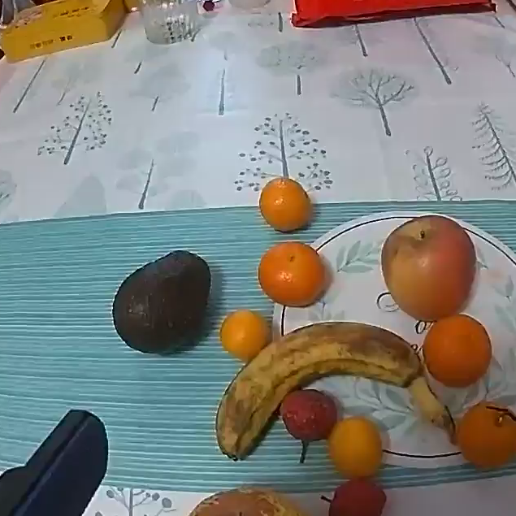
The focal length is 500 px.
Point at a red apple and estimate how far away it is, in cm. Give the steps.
Location: (427, 257)
Edge pixels: (385, 283), (475, 253)
Apparent size = √((475 - 385)² + (283 - 253)²) = 95 px
True size ≈ 6.4 cm
Depth = focal length · true size / apparent size = 500 · 6.4 / 95 = 33.7 cm
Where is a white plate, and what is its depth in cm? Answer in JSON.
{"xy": [509, 301], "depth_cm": 35.5}
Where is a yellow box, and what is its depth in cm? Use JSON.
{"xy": [89, 19], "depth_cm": 59.5}
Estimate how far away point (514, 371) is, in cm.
32.1
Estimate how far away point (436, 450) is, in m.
0.29
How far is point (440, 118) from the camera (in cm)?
48.4
